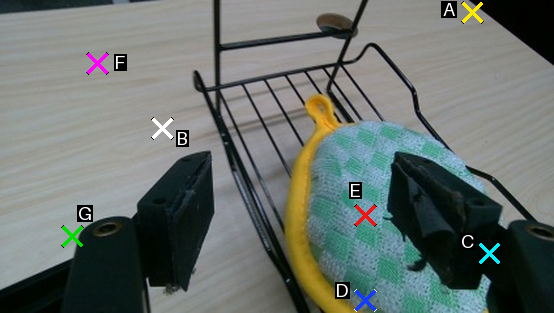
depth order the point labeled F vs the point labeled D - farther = The point labeled F.
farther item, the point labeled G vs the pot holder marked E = The point labeled G.
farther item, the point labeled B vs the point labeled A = The point labeled A.
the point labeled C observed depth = 67 mm.
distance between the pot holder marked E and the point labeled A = 432 mm.
